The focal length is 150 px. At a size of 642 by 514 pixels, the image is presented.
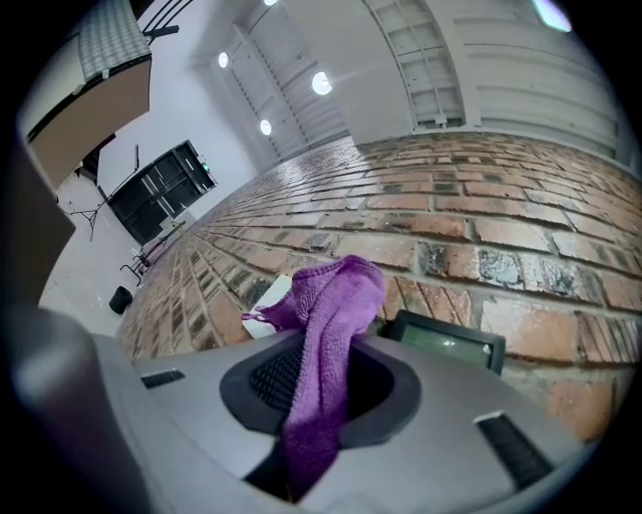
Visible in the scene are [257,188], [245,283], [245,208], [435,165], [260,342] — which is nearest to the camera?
[260,342]

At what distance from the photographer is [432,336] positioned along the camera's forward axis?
0.087 meters

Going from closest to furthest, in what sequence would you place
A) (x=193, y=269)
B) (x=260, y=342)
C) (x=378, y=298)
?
(x=260, y=342)
(x=378, y=298)
(x=193, y=269)

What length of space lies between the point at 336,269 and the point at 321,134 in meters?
5.072

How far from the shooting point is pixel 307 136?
12.987 feet

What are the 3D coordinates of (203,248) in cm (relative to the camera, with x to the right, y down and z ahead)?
(-58.2, -2.9, 63.1)

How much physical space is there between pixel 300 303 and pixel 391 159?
0.539 meters

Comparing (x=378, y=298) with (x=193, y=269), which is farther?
(x=193, y=269)

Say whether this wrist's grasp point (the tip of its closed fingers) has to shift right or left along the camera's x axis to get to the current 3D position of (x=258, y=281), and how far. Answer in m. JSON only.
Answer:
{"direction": "left", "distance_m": 0.100}

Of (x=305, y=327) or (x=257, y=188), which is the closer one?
(x=305, y=327)

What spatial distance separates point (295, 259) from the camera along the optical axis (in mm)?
242

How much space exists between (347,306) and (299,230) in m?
0.239

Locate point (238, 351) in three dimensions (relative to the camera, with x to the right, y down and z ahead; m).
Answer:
(-0.041, 0.048, 0.062)

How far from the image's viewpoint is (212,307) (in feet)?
0.801

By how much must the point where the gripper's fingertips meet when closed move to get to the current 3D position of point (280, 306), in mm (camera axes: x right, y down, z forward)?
(-26, -12, 8)

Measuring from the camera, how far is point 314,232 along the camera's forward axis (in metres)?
0.281

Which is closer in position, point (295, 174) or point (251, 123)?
point (295, 174)

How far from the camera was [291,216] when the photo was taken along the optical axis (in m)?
0.391

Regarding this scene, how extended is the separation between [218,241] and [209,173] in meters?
5.254

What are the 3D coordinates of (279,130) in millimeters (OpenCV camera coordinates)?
(-1438, -4178, 4161)

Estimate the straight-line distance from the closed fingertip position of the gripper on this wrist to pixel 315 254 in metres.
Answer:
0.135

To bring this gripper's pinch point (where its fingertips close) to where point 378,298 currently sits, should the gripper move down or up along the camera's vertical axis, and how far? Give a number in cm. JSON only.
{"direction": "up", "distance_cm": 1.9}

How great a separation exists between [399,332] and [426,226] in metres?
0.147

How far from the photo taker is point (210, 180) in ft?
13.078

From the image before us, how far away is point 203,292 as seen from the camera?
0.998 ft

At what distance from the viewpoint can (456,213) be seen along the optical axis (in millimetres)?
167

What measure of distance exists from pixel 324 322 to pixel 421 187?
300mm
